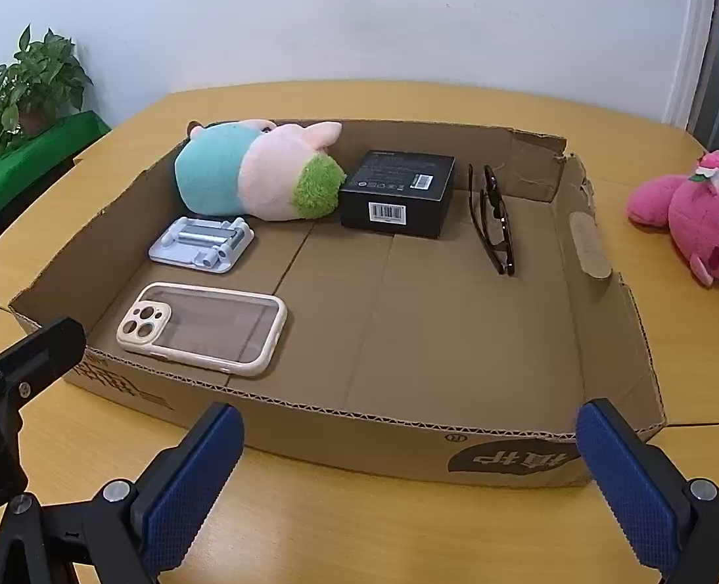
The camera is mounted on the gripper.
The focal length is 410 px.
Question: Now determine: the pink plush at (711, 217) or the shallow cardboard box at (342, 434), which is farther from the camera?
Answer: the pink plush

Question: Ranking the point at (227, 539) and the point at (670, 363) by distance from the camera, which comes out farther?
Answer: the point at (670, 363)

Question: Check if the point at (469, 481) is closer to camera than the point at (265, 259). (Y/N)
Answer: Y

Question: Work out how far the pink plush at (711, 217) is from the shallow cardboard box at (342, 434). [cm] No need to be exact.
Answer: 40 cm

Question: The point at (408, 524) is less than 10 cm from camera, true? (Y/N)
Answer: N

